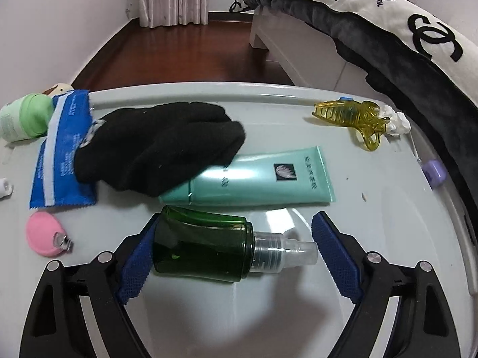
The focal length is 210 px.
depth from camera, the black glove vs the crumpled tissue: closer
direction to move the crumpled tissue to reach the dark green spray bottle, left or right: left
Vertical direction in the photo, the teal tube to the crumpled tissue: up.
